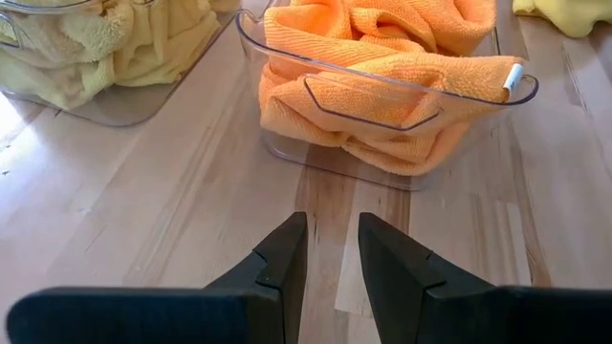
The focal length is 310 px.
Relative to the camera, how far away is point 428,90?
0.14 metres

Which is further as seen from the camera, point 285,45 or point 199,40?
point 199,40

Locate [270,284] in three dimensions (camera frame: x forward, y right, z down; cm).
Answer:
(6.0, -0.7, 2.1)

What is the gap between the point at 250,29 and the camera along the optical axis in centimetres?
18.0

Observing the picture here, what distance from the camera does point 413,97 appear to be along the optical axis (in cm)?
14.6

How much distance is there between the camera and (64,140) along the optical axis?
0.808 feet

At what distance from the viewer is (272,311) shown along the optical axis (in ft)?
0.17

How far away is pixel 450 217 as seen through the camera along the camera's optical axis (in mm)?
238

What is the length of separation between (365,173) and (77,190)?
0.711ft

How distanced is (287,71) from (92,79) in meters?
0.18

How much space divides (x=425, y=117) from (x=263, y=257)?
116 mm

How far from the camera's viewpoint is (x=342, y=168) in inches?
9.92

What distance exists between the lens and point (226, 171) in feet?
0.80

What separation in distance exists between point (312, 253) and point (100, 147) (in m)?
0.19

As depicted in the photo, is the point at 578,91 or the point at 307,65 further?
the point at 578,91

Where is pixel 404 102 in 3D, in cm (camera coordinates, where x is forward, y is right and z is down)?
(15.0, 4.7, -3.5)

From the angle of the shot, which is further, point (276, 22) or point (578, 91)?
point (578, 91)

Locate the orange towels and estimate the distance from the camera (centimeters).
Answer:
[382, 67], 14.9 centimeters
